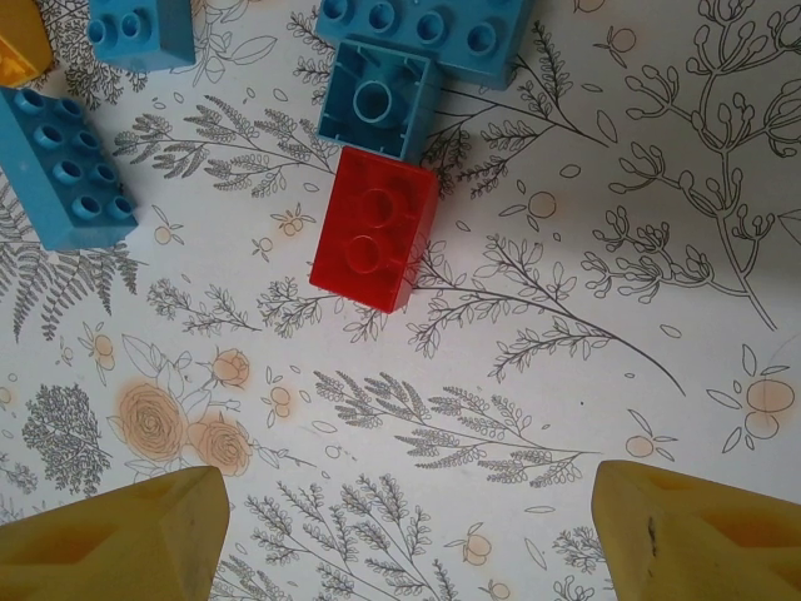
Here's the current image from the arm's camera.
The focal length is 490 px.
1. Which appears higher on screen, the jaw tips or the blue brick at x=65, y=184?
the blue brick at x=65, y=184
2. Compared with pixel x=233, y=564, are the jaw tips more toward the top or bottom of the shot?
top
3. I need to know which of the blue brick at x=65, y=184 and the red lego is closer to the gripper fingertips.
red lego
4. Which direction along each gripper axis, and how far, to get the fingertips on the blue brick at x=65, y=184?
left: 13.5 cm / up: 3.2 cm / forward: 12.5 cm
